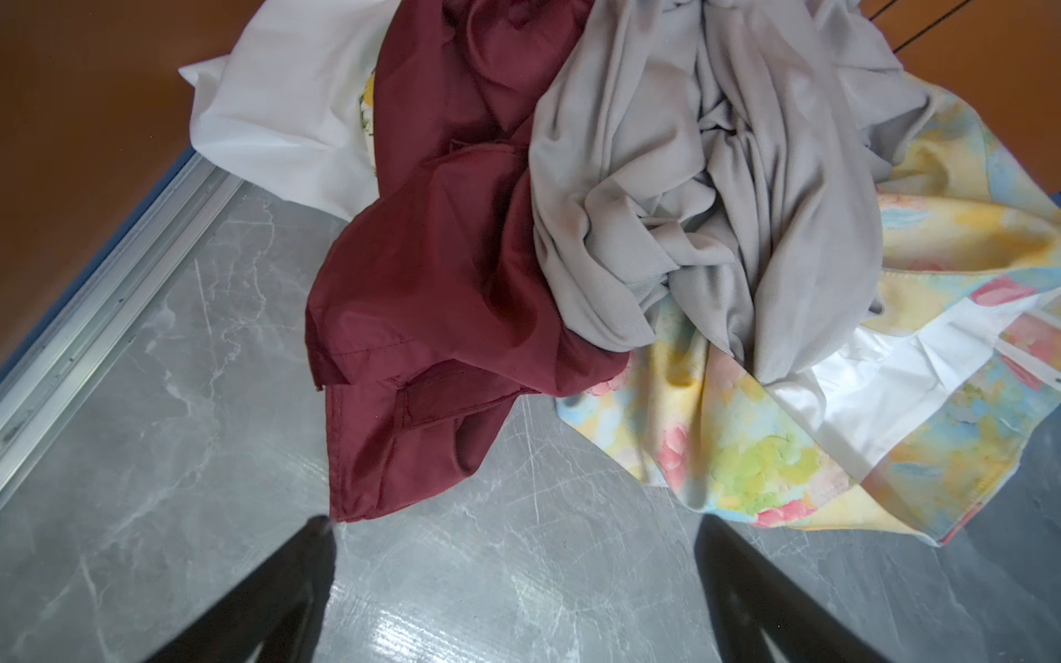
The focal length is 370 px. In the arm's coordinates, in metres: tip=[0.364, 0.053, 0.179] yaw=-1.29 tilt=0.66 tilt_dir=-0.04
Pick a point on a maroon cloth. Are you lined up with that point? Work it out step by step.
Maroon cloth: pixel (436, 335)
Spot straight below the gripper: (463, 454)
Gap right in the picture ≈ -0.019 m
Gap up in the picture ≈ 0.058 m
Picture right, in the arm's axes = (cos(yaw), sin(yaw)) = (cos(-1.29), sin(-1.29)) = (0.277, -0.961)
Picture up, in the arm's axes = (-sin(yaw), cos(yaw)) = (0.961, 0.277)
Move = gap right · picture right + gap up · picture up = -0.019 · (0.277, -0.961) + 0.058 · (0.961, 0.277) = (0.050, 0.034) m
New position = tip + move = (0.364, 0.053) + (0.050, 0.034) = (0.414, 0.087) m
Length of the move = √(0.050² + 0.034²) = 0.060 m
Lined up (within 0.02 m)? 0.060 ≥ 0.02, so no
